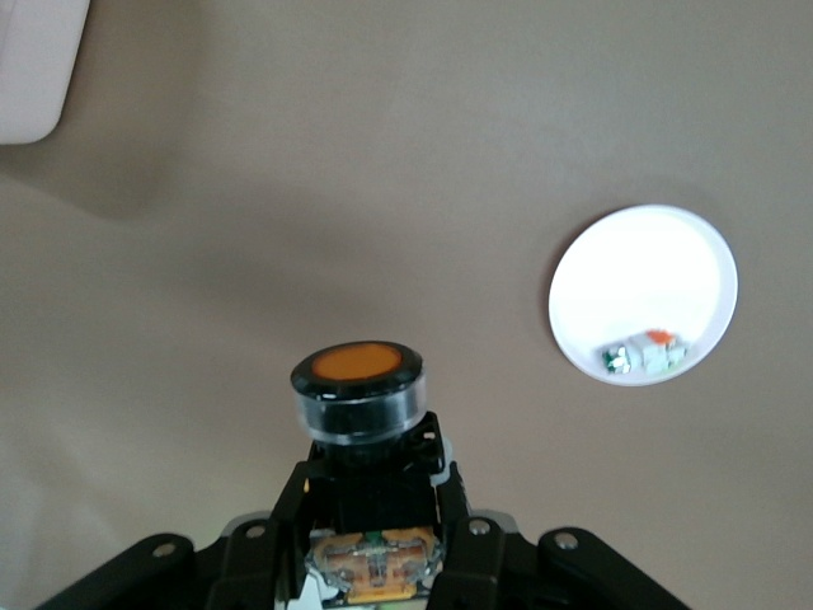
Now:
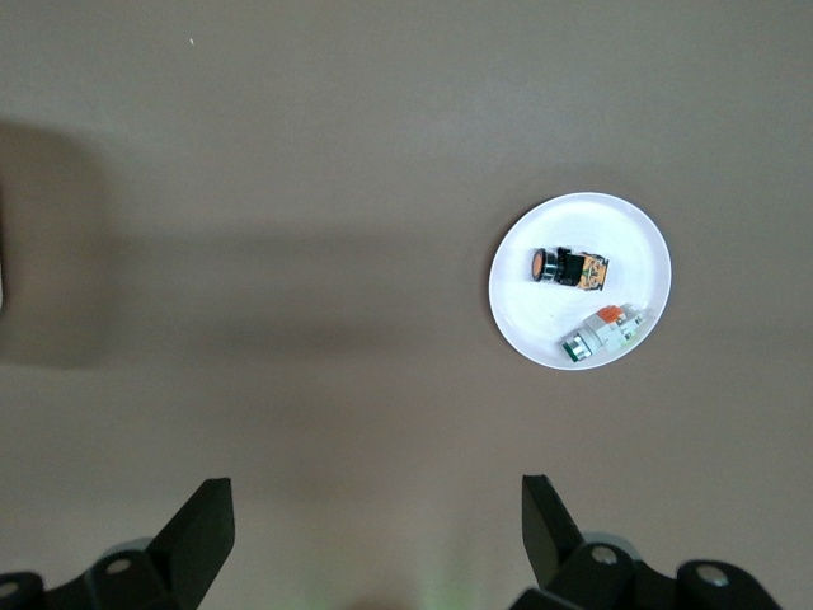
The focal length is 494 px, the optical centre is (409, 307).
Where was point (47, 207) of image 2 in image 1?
[139, 39]
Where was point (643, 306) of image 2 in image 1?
[693, 339]
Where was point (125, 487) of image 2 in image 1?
[116, 354]
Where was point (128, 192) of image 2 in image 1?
[230, 52]
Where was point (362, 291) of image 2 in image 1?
[429, 235]
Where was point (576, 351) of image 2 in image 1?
[615, 362]
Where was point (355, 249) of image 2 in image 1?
[437, 191]
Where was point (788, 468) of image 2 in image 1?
[762, 539]
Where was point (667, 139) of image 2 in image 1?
[776, 186]
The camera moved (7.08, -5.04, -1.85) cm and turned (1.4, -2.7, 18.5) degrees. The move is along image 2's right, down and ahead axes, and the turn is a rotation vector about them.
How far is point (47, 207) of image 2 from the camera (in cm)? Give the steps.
Same point in image 1: (139, 39)
Lens distortion: small
With the camera's turn undone = (139, 39) rotated by (-1.4, 2.7, -18.5) degrees = (105, 153)
Parallax in x = 105 - 47 = 58 px
Pixels from centre = 105 - 409 = -304 px
Depth = (focal length * move right - pixels from centre * move ahead) / parallax = (494 * 7.08 - (-304) * (-1.85)) / 58 = (3497.52 - 562.4) / 58 = 2935.12 / 58 = 50.6 cm
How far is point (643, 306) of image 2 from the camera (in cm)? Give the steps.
Same point in image 1: (693, 339)
Lens distortion: small
With the camera's turn undone = (693, 339) rotated by (-1.4, 2.7, -18.5) degrees = (722, 254)
Parallax in x = 722 - 643 = 79 px
Pixels from centre = 722 - 409 = 313 px
Depth = (focal length * move right - pixels from centre * move ahead) / parallax = (494 * 7.08 - 313 * (-1.85)) / 79 = (3497.52 - (-579.05)) / 79 = 4076.57 / 79 = 51.6 cm
